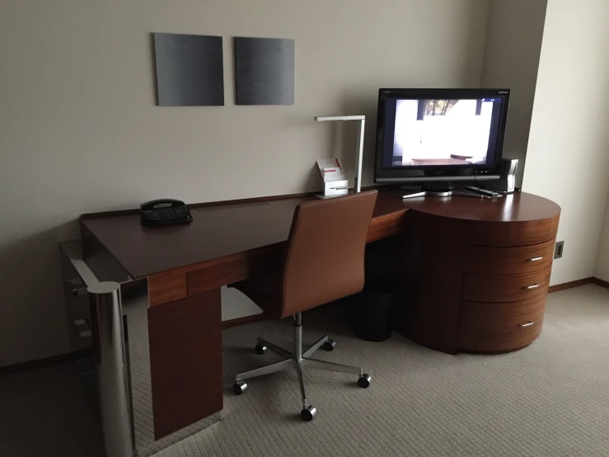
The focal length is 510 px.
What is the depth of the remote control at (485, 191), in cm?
288.9
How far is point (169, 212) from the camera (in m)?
2.252
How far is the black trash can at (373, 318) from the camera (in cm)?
269.1
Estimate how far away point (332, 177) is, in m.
2.773
